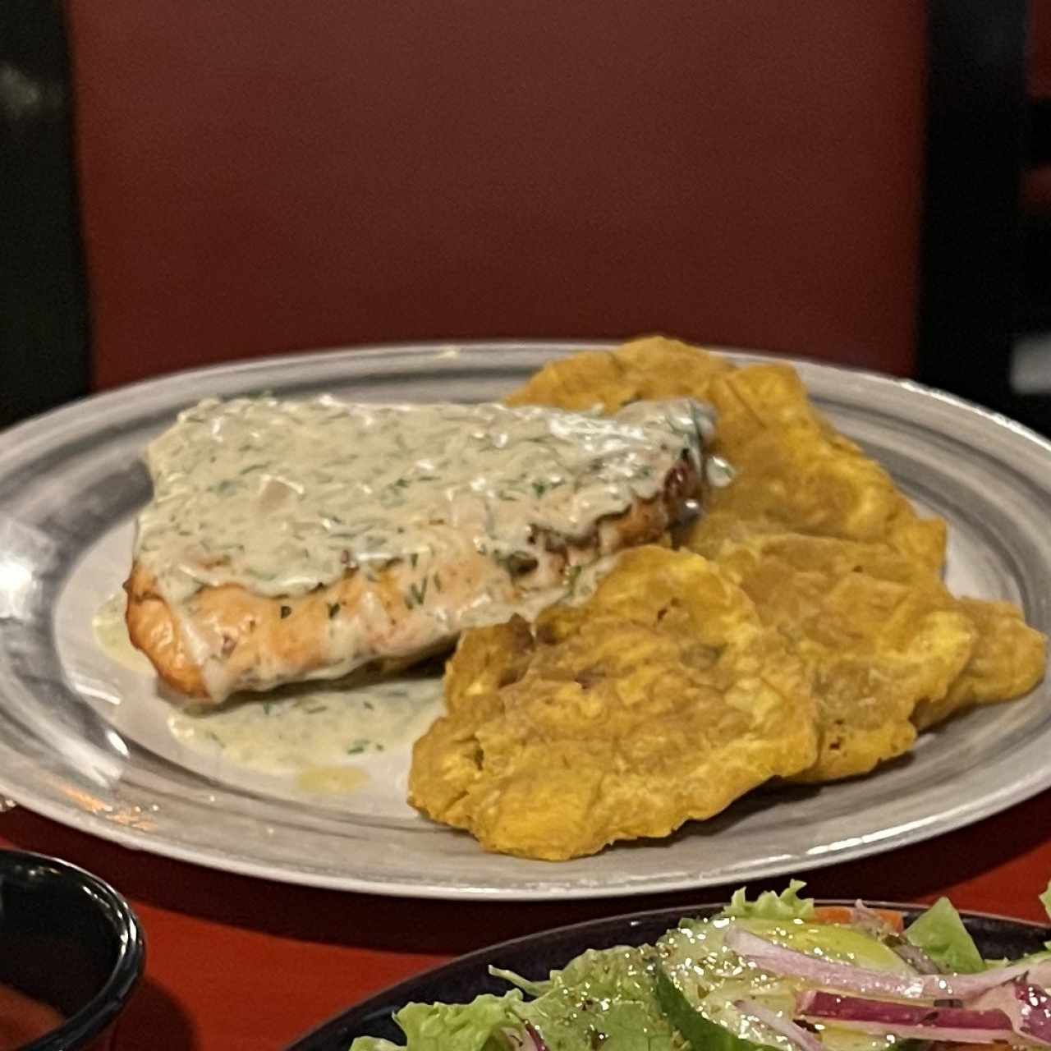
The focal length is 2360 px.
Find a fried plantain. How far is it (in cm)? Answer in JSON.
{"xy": [614, 713], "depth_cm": 54.7}
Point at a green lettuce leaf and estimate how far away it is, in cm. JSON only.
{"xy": [772, 904], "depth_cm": 42.6}
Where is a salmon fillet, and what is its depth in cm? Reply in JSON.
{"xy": [390, 585], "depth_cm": 59.9}
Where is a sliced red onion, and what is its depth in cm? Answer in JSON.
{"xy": [908, 1018], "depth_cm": 39.6}
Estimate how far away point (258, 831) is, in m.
0.513
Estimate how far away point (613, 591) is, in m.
0.592
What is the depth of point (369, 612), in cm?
59.4
